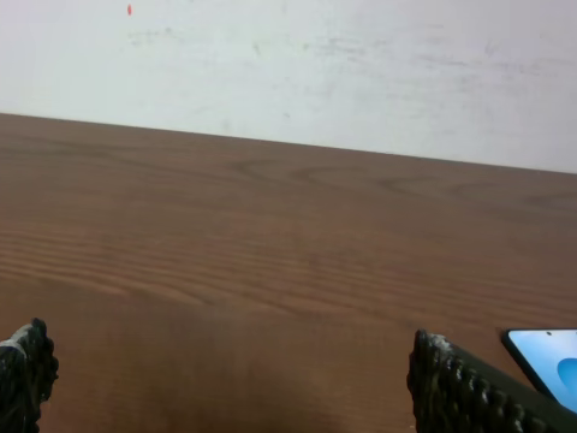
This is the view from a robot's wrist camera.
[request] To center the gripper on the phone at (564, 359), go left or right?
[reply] right
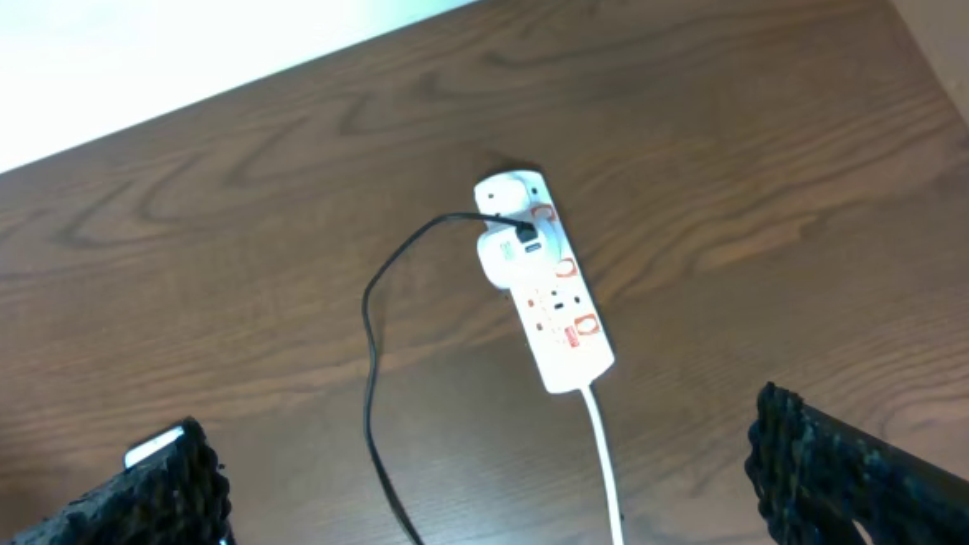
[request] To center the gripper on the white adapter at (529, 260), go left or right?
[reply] right
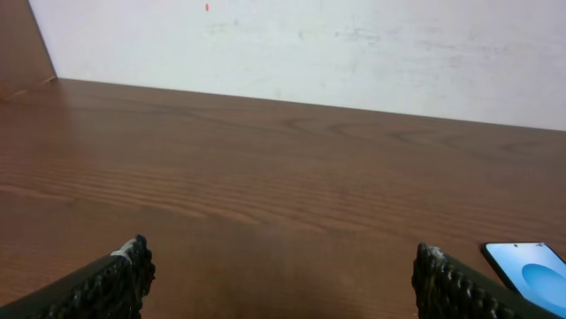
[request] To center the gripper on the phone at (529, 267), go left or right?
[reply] right
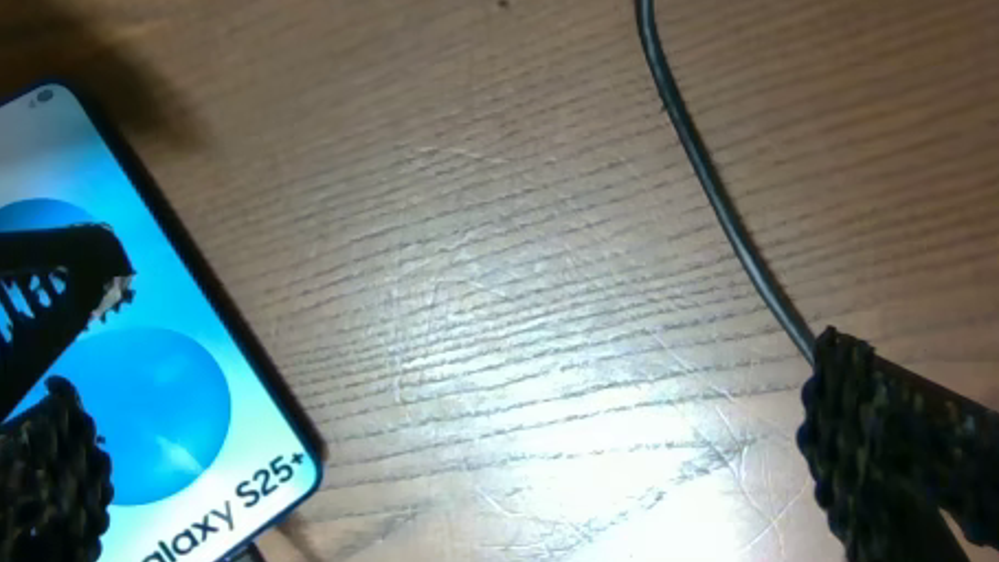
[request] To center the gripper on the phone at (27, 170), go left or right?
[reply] left
